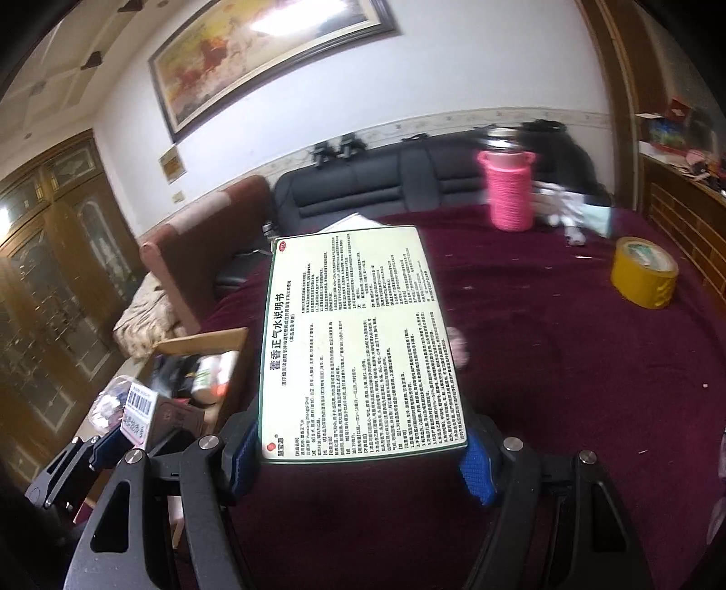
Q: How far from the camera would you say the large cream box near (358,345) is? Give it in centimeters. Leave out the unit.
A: 9.8
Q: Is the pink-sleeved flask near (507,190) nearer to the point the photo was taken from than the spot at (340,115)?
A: yes
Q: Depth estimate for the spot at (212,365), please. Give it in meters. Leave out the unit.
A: 0.323
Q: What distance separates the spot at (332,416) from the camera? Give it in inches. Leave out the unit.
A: 3.4
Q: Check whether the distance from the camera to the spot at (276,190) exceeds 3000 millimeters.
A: no
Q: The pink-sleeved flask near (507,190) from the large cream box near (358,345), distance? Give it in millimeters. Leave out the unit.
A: 442
